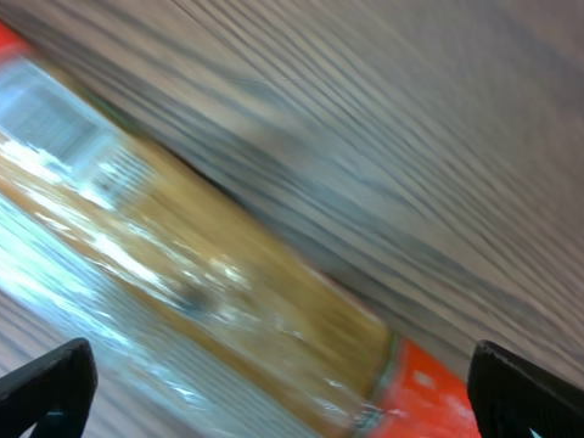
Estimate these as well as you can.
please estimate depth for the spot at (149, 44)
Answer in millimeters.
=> About 166 millimeters.
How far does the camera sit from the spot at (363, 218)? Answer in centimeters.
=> About 17.8 centimeters.
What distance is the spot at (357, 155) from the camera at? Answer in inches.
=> About 6.9 inches.
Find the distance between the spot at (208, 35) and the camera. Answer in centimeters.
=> About 16.7 centimeters.
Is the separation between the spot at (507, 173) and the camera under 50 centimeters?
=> Yes.
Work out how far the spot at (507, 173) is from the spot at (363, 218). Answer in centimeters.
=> About 7.0 centimeters.
